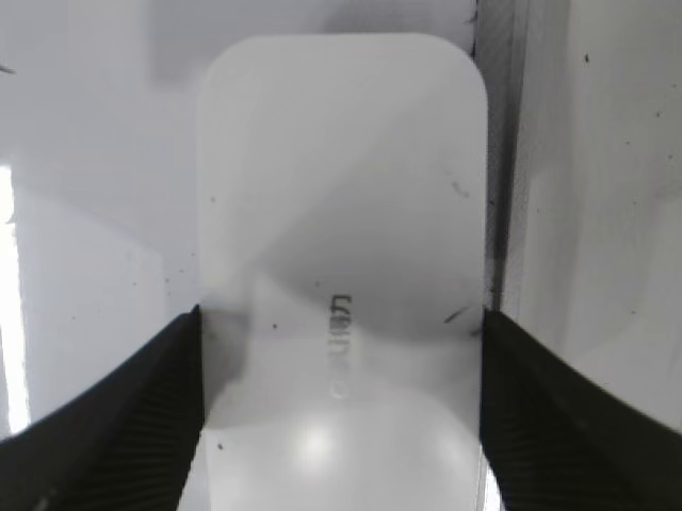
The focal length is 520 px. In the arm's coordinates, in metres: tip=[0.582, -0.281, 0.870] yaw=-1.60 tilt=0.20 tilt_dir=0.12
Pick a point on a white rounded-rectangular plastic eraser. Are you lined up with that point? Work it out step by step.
White rounded-rectangular plastic eraser: at (341, 212)
Spot straight below the gripper: (338, 345)
Error right in the picture: about 0.001 m
Error up in the picture: about 0.033 m
Picture right, in the arm's axes = (cos(yaw), sin(yaw)) = (cos(-1.60), sin(-1.60)) = (-0.029, -1.000)
Picture up, in the arm's axes = (-sin(yaw), cos(yaw)) = (1.000, -0.029)
Move = error right * picture right + error up * picture up = 0.001 * (-0.029, -1.000) + 0.033 * (1.000, -0.029) = (0.033, -0.002) m
New position = tip + move = (0.582, -0.281) + (0.033, -0.002) = (0.615, -0.283) m
Length of the move = sqrt(0.033^2 + (-0.002)^2) = 0.033 m
Lined up (within 0.02 m)? 0.033 >= 0.02, so no
